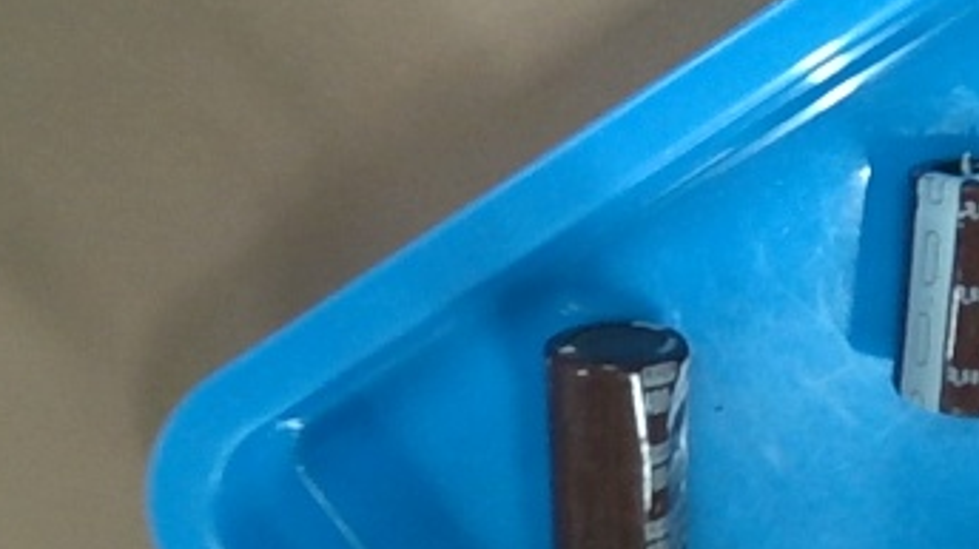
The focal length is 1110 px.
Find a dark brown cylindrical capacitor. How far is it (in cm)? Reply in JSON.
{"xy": [613, 374], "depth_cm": 21.2}
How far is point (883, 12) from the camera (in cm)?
19.1
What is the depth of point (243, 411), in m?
0.217
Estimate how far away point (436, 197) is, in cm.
23.6
